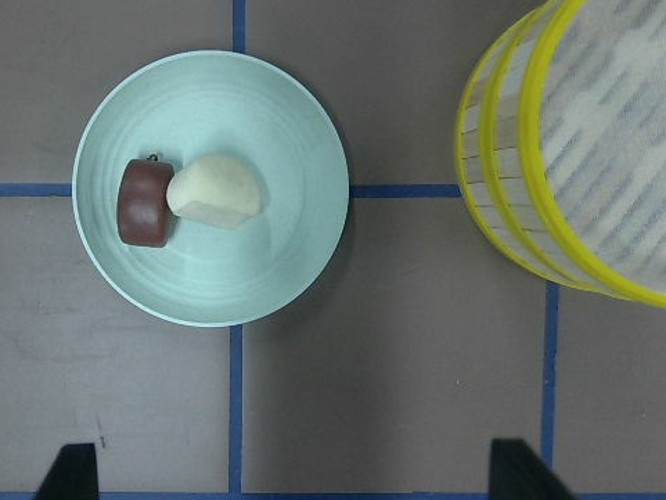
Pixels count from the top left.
end effector tip to the cream bun at <218, 194> distance	28.6cm
approach-axis distance from the jaw tips to the brown bun at <146, 202>	29.4cm
the brown bun at <146, 202> left-right relation to gripper	left
